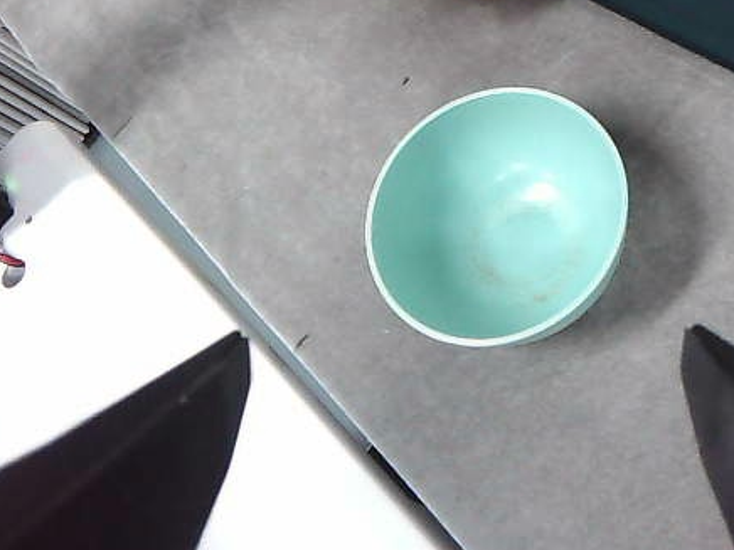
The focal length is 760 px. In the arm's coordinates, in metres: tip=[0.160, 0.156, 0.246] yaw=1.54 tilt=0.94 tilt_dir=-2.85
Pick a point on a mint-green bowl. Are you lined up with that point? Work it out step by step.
Mint-green bowl: at (499, 214)
Spot straight below the gripper: (682, 500)
Error right in the picture ≈ -0.071 m
Error up in the picture ≈ 0.132 m
Picture right, in the arm's axes = (cos(yaw), sin(yaw)) = (cos(1.54), sin(1.54)) = (0.031, 1.000)
Picture up, in the arm's axes = (-sin(yaw), cos(yaw)) = (-1.000, 0.031)
Move = error right × picture right + error up × picture up = -0.071 × (0.031, 1.000) + 0.132 × (-1.000, 0.031) = (-0.134, -0.067) m
Target = tip + move = (0.160, 0.156) + (-0.134, -0.067) = (0.026, 0.089) m
Distance to move = √((-0.134)² + (-0.067)²) = 0.150 m
Lined up (within 0.02 m)? 0.150 ≥ 0.02, so no
